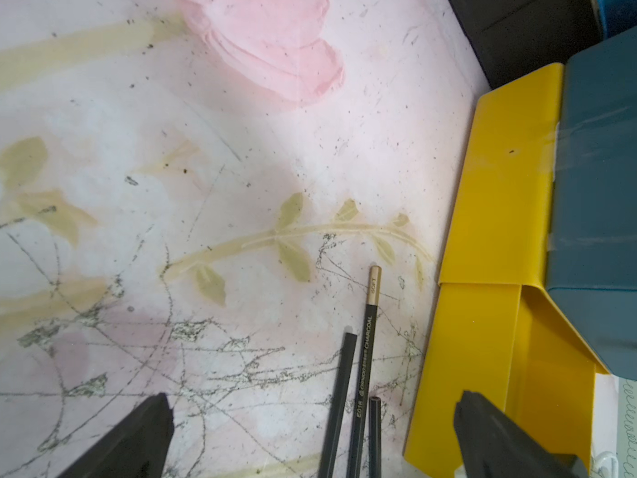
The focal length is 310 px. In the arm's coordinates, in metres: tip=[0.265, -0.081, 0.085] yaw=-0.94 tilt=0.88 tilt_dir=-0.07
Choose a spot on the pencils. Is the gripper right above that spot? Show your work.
Pencils: pixel (365, 361)
Spot straight below the gripper: (228, 371)
Error right in the picture ≈ 0.090 m
Error up in the picture ≈ -0.006 m (as if seen from straight overhead; perspective puts the point's pixel above the landing spot)
Picture right, in the arm's axes = (cos(yaw), sin(yaw)) = (cos(-0.94), sin(-0.94)) = (0.590, -0.808)
Picture up, in the arm's axes = (-sin(yaw), cos(yaw)) = (0.808, 0.590)
Move = error right × picture right + error up × picture up = 0.090 × (0.590, -0.808) + (-0.006) × (0.808, 0.590) = (0.048, -0.076) m
Target = tip + move = (0.265, -0.081) + (0.048, -0.076) = (0.313, -0.157) m
Length of the move = √(0.048² + (-0.076)²) = 0.090 m
Lined up (within 0.02 m)? 0.090 ≥ 0.02, so no
